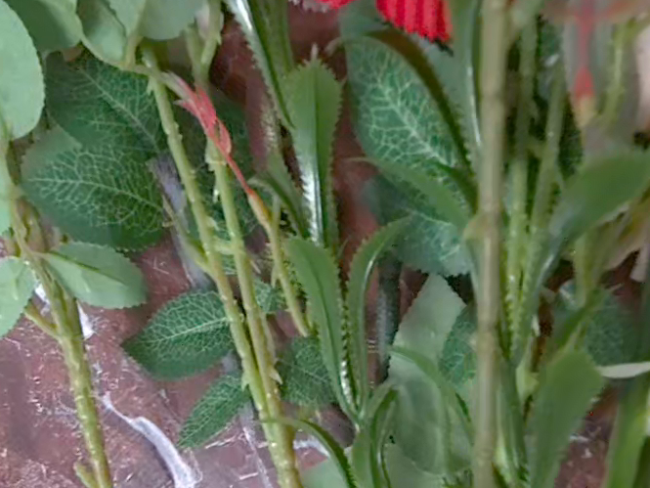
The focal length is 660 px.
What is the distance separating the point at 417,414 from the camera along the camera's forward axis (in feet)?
0.594

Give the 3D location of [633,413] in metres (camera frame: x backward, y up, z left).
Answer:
(-0.138, -0.036, -0.070)

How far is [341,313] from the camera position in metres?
0.172

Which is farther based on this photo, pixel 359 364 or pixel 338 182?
pixel 338 182

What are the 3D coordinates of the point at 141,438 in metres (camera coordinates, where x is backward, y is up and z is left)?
(-0.238, -0.066, 0.064)

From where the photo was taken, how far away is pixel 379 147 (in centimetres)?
17.3

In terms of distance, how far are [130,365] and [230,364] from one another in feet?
0.131

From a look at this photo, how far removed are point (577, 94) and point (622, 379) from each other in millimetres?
63

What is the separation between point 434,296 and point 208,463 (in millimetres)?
98

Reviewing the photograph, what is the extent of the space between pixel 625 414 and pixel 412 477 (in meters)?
0.061

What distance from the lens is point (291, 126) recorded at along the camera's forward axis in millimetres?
172

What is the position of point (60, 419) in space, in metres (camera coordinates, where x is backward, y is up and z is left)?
(-0.251, -0.061, 0.095)

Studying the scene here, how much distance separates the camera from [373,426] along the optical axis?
0.171 m

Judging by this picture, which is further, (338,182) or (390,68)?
(338,182)

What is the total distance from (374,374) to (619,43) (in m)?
0.108

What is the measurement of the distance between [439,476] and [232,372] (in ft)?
0.281

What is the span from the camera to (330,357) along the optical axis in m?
0.174

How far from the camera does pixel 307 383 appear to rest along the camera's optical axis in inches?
7.66

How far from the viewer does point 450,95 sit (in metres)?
0.154

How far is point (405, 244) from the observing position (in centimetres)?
18.8
